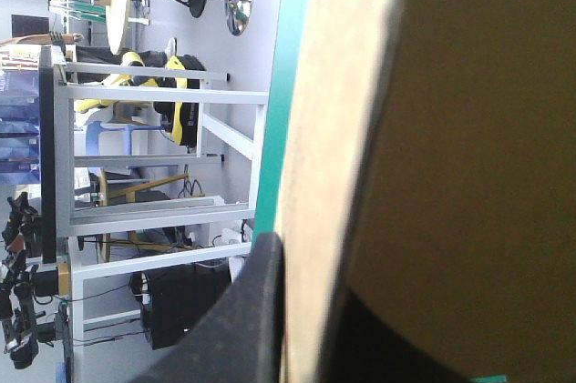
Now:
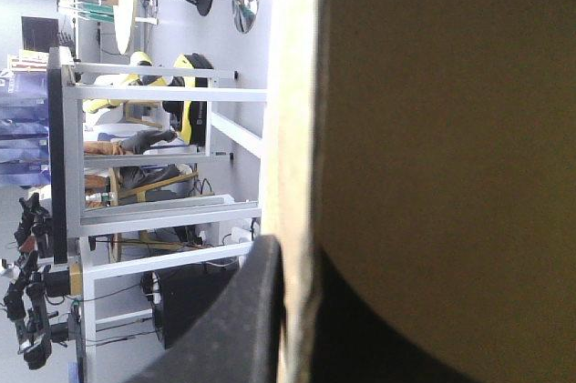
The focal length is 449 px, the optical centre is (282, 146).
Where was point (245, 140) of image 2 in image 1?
[237, 142]
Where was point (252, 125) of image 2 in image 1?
[243, 128]
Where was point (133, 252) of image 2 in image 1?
[122, 252]
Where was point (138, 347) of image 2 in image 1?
[126, 348]
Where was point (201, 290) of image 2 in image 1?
[191, 291]
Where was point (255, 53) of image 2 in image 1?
[247, 55]
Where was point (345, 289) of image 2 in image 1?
on the gripper
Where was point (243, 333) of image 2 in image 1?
on the gripper
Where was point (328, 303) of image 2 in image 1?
on the gripper
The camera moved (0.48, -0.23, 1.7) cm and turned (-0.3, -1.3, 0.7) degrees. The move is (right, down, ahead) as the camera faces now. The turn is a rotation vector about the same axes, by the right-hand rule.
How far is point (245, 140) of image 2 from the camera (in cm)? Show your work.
Match in image 1: (237, 142)
Lens distortion: small
Without the rotation = (237, 142) rotated by (0.3, 1.3, -0.7) degrees = (247, 140)
Parallax in x = 247 - 245 = 2 px, too small to triangulate
Depth ≈ 249.6 cm
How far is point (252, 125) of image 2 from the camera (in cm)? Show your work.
Match in image 1: (243, 128)
Lens distortion: small
Without the rotation = (243, 128) rotated by (0.3, 1.3, -0.7) degrees = (253, 126)
Parallax in x = 253 - 252 = 1 px, too small to triangulate
Depth ≈ 253.8 cm
